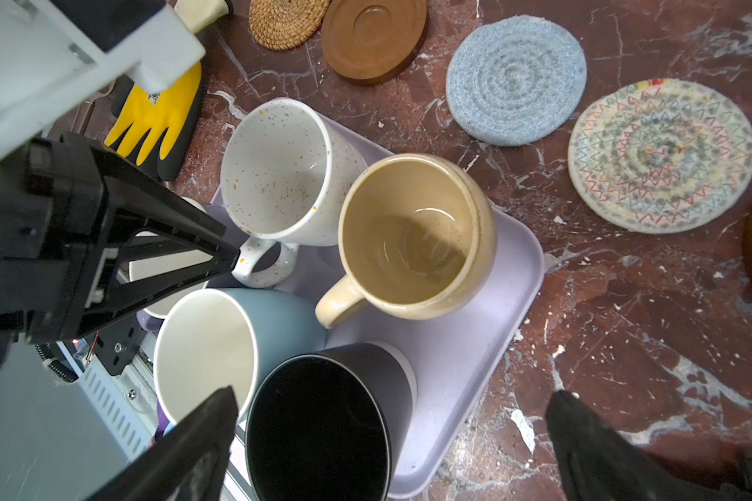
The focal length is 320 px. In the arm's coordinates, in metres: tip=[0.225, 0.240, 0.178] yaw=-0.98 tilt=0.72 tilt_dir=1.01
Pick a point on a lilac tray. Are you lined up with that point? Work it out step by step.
Lilac tray: at (484, 329)
Going straight down, the gripper lands at: (454, 328)
Gap right in the picture ≈ 0.022 m
Gap up in the picture ≈ 0.001 m
Picture right, in the arm's axes = (cos(yaw), sin(yaw)) = (cos(-0.98), sin(-0.98)) = (0.557, -0.830)
Picture up, in the arm's axes = (-sin(yaw), cos(yaw)) = (0.830, 0.557)
Move = gap right · picture right + gap up · picture up = 0.022 · (0.557, -0.830) + 0.001 · (0.830, 0.557) = (0.013, -0.018) m
Target = tip + move = (0.225, 0.240) + (0.013, -0.018) = (0.238, 0.222) m
Length of the move = √(0.013² + (-0.018)²) = 0.022 m
Lined up (within 0.02 m)? 0.022 ≥ 0.02, so no
